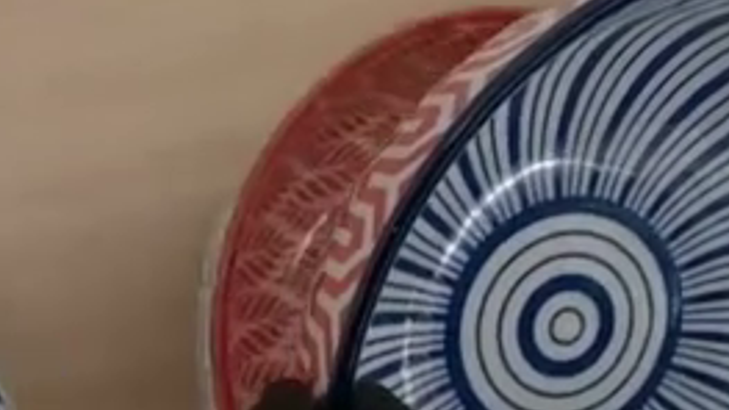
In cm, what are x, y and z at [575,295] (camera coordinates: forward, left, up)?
(15.2, -3.4, -1.5)

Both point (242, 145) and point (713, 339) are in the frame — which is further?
point (242, 145)

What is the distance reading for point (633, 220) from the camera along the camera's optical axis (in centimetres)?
15.2

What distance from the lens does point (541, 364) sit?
0.152m

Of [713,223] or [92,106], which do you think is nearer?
[713,223]

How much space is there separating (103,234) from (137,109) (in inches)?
1.14

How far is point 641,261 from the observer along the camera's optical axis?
154 mm

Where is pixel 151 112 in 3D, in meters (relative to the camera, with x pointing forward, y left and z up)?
(0.197, 0.048, 0.021)

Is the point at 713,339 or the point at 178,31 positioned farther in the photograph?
the point at 178,31

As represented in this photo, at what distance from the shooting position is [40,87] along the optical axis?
0.615 feet

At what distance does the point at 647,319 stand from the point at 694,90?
0.039 meters

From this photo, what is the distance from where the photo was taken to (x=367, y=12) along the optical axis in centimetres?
22.3

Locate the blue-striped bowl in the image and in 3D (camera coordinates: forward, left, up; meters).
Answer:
(339, 405), at (0.097, 0.003, -0.022)

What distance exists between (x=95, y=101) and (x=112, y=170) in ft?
0.051

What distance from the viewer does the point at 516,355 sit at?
0.494ft

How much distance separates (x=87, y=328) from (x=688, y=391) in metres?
0.117

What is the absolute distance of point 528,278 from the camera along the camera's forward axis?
5.86 inches

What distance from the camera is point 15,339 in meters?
0.179
